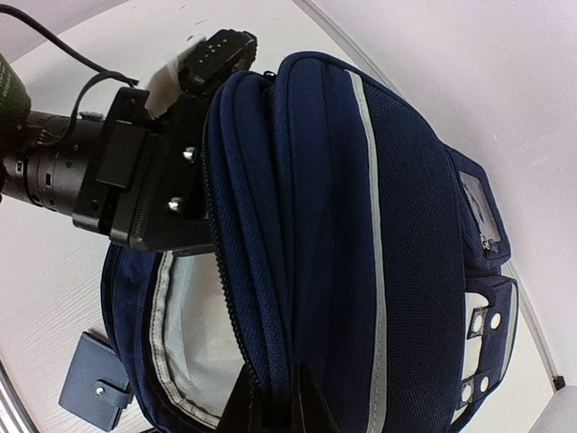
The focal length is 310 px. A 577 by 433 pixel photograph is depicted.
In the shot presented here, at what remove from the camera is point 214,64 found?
0.525 feet

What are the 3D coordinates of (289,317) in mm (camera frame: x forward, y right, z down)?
(83, 2, 27)

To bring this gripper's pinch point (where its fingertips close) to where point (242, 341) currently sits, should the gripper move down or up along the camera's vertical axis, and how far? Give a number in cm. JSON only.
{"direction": "up", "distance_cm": 1.9}

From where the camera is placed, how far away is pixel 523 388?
1.227 feet

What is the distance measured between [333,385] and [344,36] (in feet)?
1.881

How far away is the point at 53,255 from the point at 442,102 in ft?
1.986

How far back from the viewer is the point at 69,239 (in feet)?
1.086

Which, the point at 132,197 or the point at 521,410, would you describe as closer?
the point at 132,197

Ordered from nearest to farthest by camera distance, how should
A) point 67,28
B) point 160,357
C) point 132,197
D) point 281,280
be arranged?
point 281,280
point 132,197
point 160,357
point 67,28

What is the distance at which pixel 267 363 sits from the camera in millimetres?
75

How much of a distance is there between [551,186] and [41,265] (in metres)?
0.698

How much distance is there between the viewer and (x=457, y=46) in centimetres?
35.0

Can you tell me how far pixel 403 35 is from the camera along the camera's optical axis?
0.418 metres

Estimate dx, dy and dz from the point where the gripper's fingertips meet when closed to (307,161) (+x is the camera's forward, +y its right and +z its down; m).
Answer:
(0.030, 0.008, -0.073)

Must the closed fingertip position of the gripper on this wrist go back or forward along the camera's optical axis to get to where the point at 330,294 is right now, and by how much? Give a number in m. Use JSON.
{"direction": "forward", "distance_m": 0.044}

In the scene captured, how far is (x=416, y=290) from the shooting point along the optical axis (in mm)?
160

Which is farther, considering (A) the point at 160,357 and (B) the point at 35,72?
(B) the point at 35,72

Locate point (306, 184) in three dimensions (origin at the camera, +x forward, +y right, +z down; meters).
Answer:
(0.121, 0.009, -0.013)

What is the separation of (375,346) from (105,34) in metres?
0.597

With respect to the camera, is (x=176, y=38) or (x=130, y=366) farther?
(x=176, y=38)

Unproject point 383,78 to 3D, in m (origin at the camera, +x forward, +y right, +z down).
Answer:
(0.496, 0.181, -0.246)

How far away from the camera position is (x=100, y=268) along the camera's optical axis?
12.92 inches

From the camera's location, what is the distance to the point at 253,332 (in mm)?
76

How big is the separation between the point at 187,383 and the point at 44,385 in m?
0.253

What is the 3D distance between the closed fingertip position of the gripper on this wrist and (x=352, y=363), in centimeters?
5.6

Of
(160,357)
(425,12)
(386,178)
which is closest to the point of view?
(386,178)

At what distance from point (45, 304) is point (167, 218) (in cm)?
32.8
